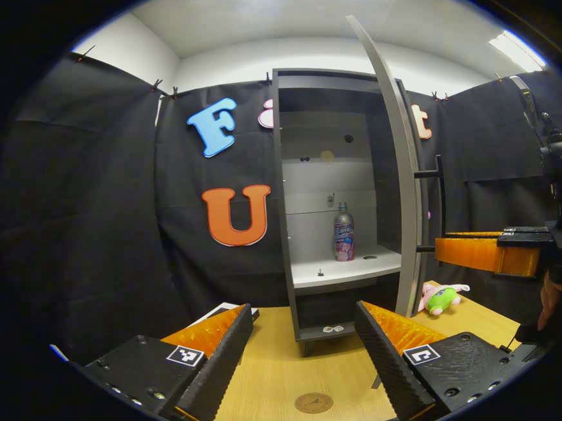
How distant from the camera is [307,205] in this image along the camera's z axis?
712 millimetres

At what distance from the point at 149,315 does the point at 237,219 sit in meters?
0.665

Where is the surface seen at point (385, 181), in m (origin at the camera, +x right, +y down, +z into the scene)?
(0.348, -0.113, 0.621)

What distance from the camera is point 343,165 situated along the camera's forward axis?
28.18 inches

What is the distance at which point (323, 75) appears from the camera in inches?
17.18

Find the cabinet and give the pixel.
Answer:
(336, 201)

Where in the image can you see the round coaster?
[314,403]

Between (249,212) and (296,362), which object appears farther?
(249,212)

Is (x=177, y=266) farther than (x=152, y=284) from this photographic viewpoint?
Yes

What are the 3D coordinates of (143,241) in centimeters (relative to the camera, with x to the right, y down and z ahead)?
(-60.6, 14.2, 74.6)

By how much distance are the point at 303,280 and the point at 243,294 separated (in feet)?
1.768

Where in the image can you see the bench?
[283,374]

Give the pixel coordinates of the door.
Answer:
(402, 176)

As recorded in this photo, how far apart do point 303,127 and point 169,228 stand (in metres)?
0.773

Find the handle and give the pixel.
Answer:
[440,198]

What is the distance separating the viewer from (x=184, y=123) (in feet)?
2.971

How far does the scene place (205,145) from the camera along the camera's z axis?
2.965ft

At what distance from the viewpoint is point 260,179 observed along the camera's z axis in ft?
2.965

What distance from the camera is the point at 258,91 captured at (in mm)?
929

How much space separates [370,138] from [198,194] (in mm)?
778

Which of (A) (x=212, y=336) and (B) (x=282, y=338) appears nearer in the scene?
(A) (x=212, y=336)

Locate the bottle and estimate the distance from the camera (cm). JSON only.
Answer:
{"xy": [343, 232], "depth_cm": 58.0}

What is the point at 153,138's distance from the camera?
815mm
